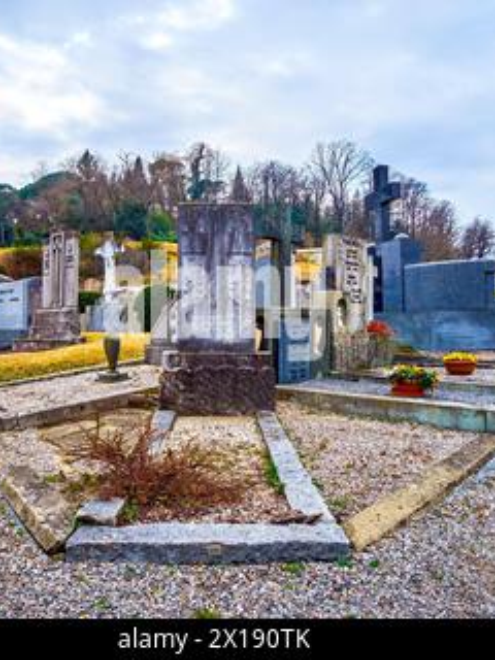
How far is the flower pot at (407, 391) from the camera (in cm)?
612.5
